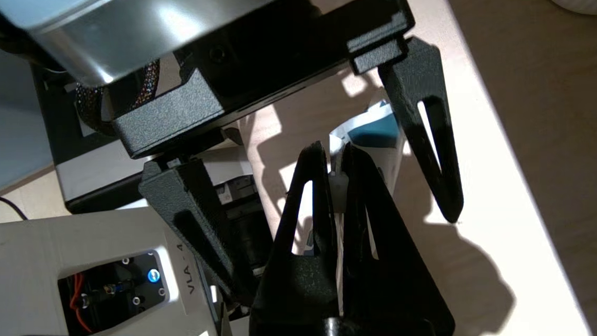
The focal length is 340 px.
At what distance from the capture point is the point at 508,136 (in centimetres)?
24.9

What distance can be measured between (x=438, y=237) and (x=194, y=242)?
19.2 cm

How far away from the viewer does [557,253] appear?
23.7 centimetres

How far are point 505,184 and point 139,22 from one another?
262 millimetres

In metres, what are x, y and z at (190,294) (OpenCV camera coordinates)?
(-0.124, 0.145, 0.397)

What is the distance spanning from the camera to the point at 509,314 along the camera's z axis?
242mm

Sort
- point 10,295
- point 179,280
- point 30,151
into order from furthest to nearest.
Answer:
point 30,151 → point 179,280 → point 10,295

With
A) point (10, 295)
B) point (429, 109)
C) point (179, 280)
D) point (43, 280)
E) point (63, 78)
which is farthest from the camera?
point (63, 78)

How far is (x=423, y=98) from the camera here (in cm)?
12.4

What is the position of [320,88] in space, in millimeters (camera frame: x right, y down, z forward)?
(19, -68, 290)

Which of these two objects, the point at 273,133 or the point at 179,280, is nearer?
the point at 273,133

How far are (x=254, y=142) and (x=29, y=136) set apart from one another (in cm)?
101.2

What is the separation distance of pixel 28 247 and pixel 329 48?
9.73 inches

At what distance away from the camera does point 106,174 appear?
43.9cm

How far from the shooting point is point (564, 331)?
0.233 m

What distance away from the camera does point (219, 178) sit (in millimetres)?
861

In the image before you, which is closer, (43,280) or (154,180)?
(154,180)

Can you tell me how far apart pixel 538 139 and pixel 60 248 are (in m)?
0.362

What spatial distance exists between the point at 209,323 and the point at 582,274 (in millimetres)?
371

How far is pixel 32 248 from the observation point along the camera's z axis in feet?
0.777

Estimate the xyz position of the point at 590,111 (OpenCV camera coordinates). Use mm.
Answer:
(209, -40, 237)

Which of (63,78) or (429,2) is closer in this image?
(429,2)

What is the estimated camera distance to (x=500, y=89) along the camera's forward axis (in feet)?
0.829
